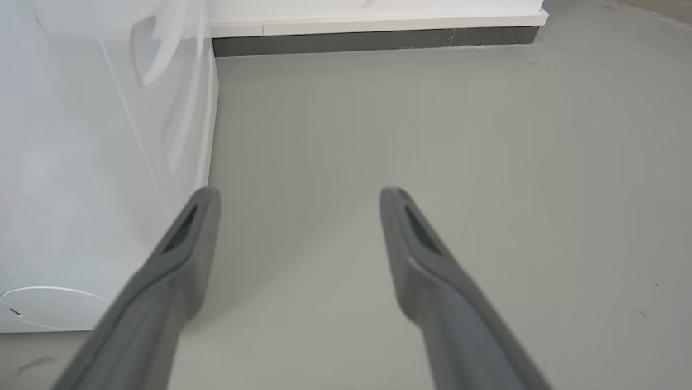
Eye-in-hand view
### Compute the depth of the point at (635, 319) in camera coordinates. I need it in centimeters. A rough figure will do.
Depth: 54 cm.

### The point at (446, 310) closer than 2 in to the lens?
no

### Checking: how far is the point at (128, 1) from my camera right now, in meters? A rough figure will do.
The camera is 0.29 m from the point at (128, 1).

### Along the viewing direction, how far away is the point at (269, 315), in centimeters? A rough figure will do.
Maybe 50 cm.

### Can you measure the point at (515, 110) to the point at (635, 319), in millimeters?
Estimated: 394 mm.

